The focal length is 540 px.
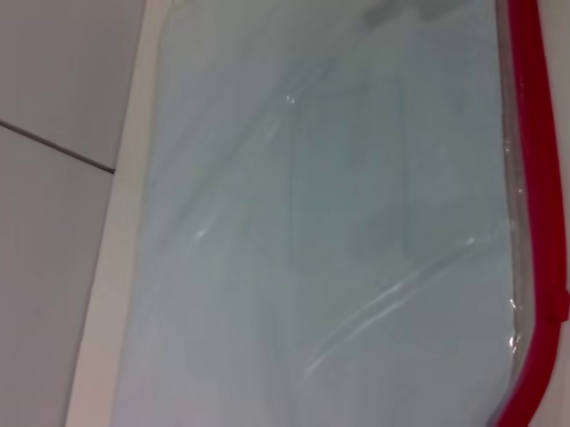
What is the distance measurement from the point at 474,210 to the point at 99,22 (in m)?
0.28

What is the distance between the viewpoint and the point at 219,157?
35.9 cm

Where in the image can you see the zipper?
(534, 178)

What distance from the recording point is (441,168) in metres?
0.28

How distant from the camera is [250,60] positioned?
1.203ft

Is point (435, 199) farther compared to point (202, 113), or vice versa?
point (202, 113)

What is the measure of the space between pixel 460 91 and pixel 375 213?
3.00 inches

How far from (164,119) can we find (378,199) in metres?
0.18

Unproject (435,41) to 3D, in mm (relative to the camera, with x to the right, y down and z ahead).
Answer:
(84, -94, 294)

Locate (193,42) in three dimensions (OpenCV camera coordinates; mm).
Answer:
(-63, -128, 402)

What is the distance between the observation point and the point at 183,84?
39.5cm

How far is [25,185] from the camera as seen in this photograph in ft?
1.07

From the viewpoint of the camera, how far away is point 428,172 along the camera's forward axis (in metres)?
0.28

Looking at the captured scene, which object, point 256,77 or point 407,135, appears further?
point 256,77

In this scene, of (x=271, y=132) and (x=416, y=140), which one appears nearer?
(x=416, y=140)

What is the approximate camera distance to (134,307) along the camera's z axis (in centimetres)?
36.2

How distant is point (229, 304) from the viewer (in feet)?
1.08

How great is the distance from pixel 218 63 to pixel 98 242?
15.0 centimetres
